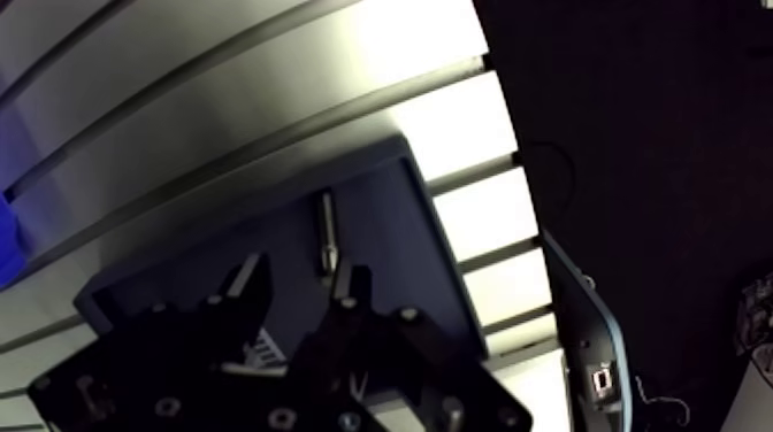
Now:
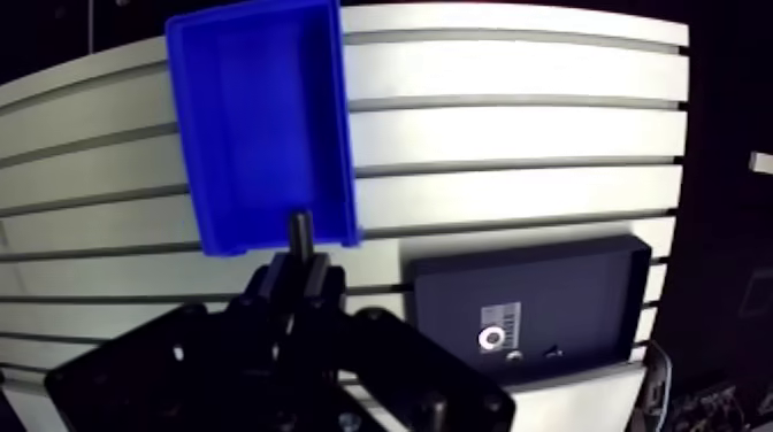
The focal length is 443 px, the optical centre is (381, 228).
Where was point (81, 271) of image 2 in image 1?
out of view
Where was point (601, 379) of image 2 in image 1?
hidden
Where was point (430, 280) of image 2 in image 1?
[119, 294]
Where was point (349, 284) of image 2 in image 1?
[68, 313]
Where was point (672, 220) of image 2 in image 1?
[489, 79]
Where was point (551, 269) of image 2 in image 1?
[260, 240]
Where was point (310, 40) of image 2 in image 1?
out of view
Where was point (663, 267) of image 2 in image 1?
[518, 173]
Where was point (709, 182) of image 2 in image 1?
[717, 31]
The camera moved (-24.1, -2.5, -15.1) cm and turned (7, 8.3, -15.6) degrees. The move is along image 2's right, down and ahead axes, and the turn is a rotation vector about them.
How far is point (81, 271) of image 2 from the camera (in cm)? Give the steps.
Same point in image 1: out of view, so can't triangulate
Estimated depth ≈ 35.1 cm
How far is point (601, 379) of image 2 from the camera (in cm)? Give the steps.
Same point in image 1: hidden, so can't triangulate
Estimated depth ≈ 40.5 cm
